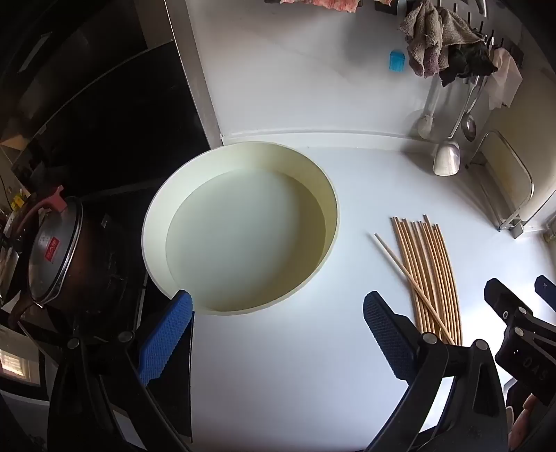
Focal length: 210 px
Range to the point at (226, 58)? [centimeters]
About 28.2 cm from the camera.
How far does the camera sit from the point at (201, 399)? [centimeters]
Approximately 21.7 cm.
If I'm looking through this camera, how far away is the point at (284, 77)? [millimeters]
About 321 mm.
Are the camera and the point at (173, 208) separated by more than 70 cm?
no
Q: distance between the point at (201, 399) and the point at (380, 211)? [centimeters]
Around 42.4 cm, point to point.
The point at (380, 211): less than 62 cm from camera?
yes
